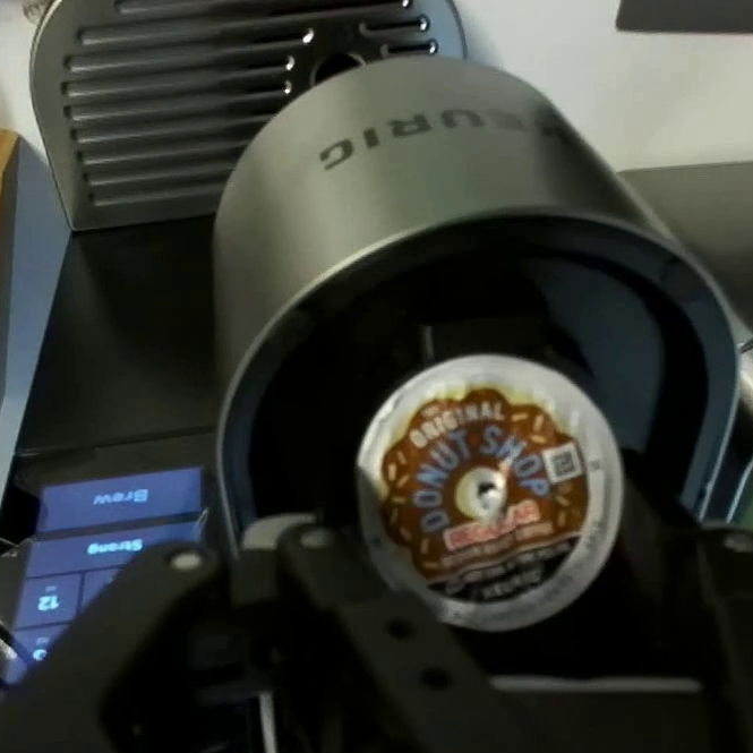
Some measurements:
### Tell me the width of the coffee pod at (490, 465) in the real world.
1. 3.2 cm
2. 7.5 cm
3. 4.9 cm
3.

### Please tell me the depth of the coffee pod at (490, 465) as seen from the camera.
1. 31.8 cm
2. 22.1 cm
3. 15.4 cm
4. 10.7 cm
3.

